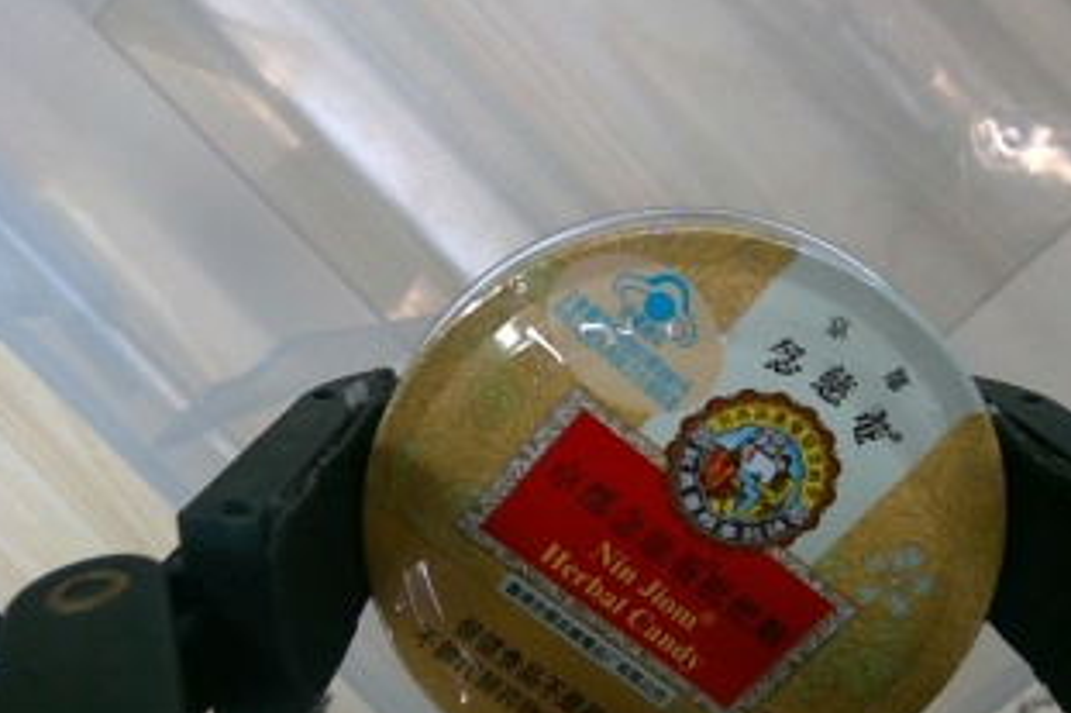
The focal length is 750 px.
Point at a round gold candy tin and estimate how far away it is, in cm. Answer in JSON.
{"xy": [687, 487], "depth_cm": 6.9}
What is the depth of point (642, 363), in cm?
6.7
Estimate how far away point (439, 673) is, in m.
0.075
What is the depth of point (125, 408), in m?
0.207
